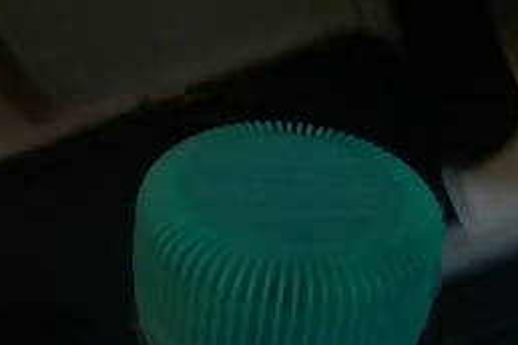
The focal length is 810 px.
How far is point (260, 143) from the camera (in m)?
0.08
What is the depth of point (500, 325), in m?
0.64
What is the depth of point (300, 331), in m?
0.07
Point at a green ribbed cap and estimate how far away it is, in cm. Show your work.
Location: (290, 241)
Opposite edges: (135, 257), (439, 281)
Span in pixels = √((439 - 135)² + (281 - 257)²) = 305 px
Real span ≈ 2.8 cm
Depth = focal length · real span / span in pixels = 810 · 2.8 / 305 = 7.4 cm
